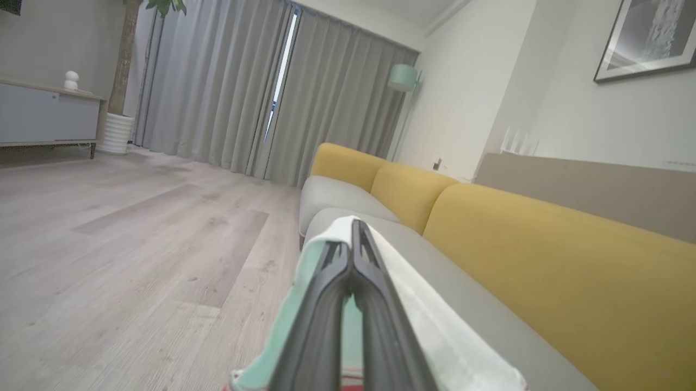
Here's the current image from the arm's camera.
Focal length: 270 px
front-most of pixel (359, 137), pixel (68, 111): pixel (68, 111)
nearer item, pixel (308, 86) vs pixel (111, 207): pixel (111, 207)
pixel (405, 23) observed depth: 3.11 metres
